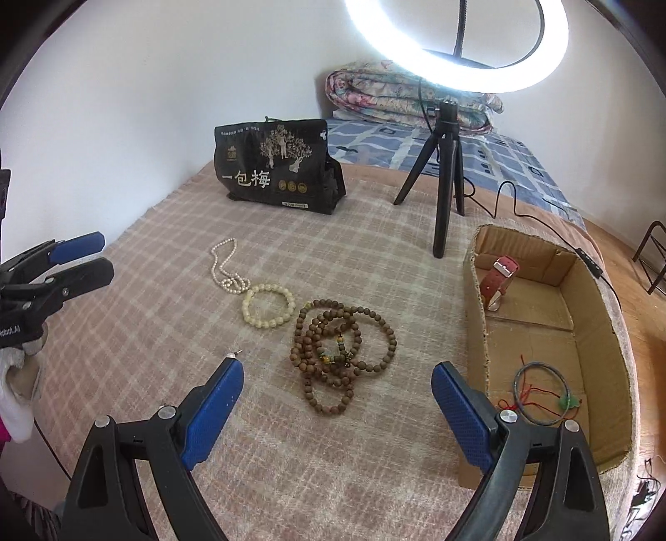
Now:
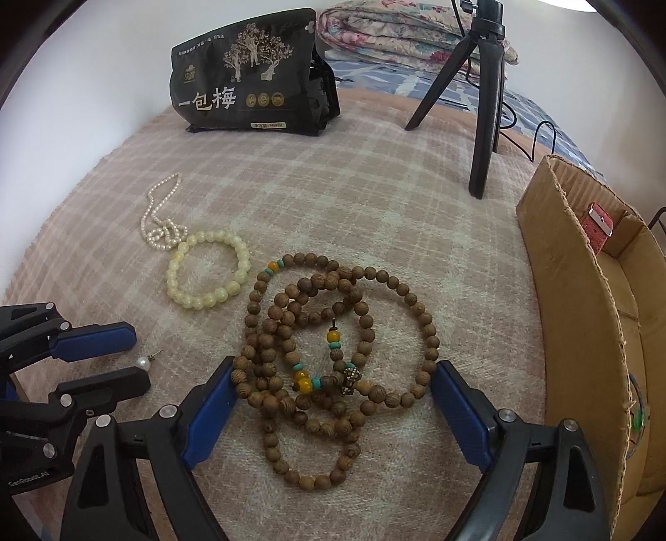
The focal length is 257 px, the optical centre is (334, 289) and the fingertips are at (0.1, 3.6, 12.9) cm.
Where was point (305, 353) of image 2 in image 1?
[326, 349]
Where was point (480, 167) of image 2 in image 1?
[439, 238]
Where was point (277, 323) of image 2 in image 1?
[313, 333]
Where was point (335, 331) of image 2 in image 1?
[341, 337]
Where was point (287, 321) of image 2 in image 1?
[318, 332]
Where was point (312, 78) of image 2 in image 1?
[326, 170]
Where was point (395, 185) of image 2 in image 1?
[379, 255]
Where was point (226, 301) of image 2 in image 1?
[282, 324]
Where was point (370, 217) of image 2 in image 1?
[362, 278]
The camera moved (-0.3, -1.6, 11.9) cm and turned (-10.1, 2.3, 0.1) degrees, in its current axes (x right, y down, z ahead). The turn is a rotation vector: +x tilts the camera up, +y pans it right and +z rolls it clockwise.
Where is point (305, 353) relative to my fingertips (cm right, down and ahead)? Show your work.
Same point in image 1: (326, 349)
Lens distortion: small
Corrected for the turn = (326, 349) rotated by (10.1, -2.3, -0.1) degrees = (316, 303)
Disparity in y = 303 - 353 = -50 px
Pixels from centre = 303 - 289 = 14 px
Depth = (focal length * move down - pixels from centre * move ahead) / disparity = (257 * (-1.6) - 14 * 11.9) / (-50) = (-411.2 - 166.6) / (-50) = -577.8 / (-50) = 11.6 cm
Right of the camera = (x - centre x) * depth / focal length = (305 - 334) * 11.6 / 257 = -1.3 cm
Down from the camera = (y - centre y) * depth / focal length = (353 - 289) * 11.6 / 257 = 2.9 cm
From the fingertips = (right, down, depth) - fingertips = (-1.3, 2.9, 11.6) - (0.1, 3.6, 12.9) = (-1.4, -0.7, -1.3) cm
Between the fingers? yes
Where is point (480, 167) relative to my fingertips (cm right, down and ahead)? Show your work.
Same point in image 1: (439, 238)
Lens distortion: too large to triangulate
Depth by eye: about 18.1 cm
Right of the camera: about 12.8 cm
Down from the camera: about -10.7 cm
From the fingertips = (right, down, depth) - fingertips = (12.8, -10.7, 18.1) - (0.1, 3.6, 12.9) = (12.7, -14.3, 5.2) cm
Between the fingers? no
